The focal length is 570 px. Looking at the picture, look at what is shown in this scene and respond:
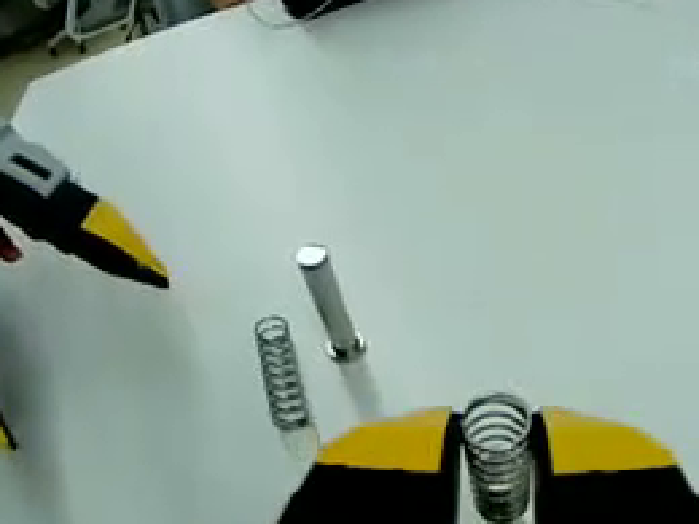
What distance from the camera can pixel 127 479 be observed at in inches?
8.63

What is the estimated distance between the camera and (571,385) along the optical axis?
0.209 meters

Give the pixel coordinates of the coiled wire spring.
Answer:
(496, 458)

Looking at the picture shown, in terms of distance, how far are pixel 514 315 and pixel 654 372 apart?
0.066m

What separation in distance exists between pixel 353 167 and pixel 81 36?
6.515 ft

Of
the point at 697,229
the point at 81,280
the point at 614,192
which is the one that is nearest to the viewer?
the point at 697,229

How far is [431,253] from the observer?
0.925 feet

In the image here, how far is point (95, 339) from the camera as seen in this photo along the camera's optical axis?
0.283 m

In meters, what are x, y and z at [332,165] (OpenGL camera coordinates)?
(-0.012, 0.061, -0.357)

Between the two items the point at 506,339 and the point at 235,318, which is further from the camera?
the point at 235,318

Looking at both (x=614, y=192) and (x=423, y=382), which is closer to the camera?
(x=423, y=382)

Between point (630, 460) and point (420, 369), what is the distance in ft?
0.505

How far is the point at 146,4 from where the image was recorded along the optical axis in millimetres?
1937

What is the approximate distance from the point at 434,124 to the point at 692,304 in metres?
0.212

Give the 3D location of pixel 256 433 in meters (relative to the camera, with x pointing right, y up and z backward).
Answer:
(-0.041, -0.071, -0.227)

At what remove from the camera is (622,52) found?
39.9cm

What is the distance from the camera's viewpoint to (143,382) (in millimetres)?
257

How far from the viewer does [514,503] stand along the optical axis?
14.1 cm
